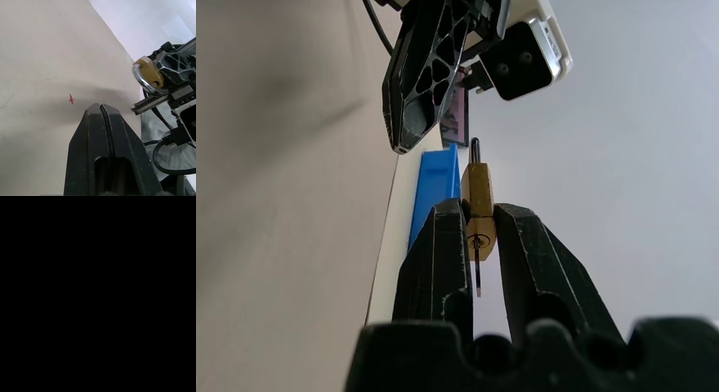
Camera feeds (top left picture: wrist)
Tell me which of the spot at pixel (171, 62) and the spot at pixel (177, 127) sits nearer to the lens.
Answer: the spot at pixel (171, 62)
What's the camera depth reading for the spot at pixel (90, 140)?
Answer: about 0.06 metres
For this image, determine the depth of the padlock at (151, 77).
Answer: about 0.13 metres
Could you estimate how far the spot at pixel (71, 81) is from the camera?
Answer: about 0.24 metres
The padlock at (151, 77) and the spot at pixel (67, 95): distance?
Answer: about 0.12 metres
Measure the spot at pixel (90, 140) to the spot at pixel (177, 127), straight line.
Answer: about 0.18 metres
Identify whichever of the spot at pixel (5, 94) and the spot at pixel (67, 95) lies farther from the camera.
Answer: the spot at pixel (67, 95)
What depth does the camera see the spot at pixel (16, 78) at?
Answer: about 0.16 metres
